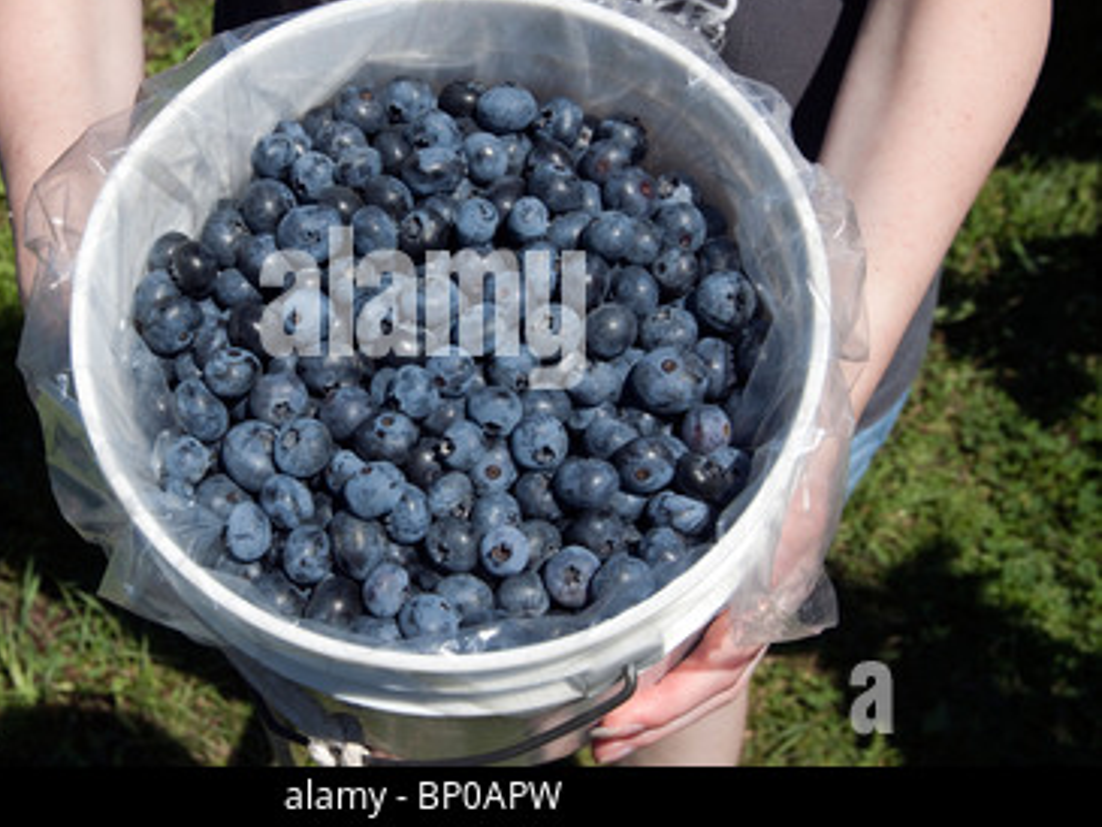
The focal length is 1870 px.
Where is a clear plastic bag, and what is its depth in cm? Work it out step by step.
Pixel: (538, 61)
Edge pixels: (31, 249), (858, 315)
Size in the image = √((858 - 31)² + (315 - 249)²) = 830 px
Actual size ≈ 35.2 cm
Distance = focal length × actual size / size in the image = 1870 × 35.2 / 830 = 79.3 cm
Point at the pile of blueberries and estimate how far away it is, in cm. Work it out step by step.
Pixel: (454, 421)
Edge pixels: (170, 415), (762, 324)
Size in the image = √((762 - 170)² + (415 - 324)²) = 599 px
Actual size ≈ 25.0 cm
Distance = focal length × actual size / size in the image = 1870 × 25.0 / 599 = 78.0 cm
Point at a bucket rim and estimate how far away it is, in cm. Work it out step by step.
Pixel: (445, 659)
Edge pixels: (209, 623), (711, 61)
Size in the image = √((711 - 209)² + (623 - 61)²) = 754 px
Actual size ≈ 28.5 cm
Distance = focal length × actual size / size in the image = 1870 × 28.5 / 754 = 70.7 cm
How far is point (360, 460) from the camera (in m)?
0.774
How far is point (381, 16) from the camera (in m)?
0.819
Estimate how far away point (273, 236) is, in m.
0.813
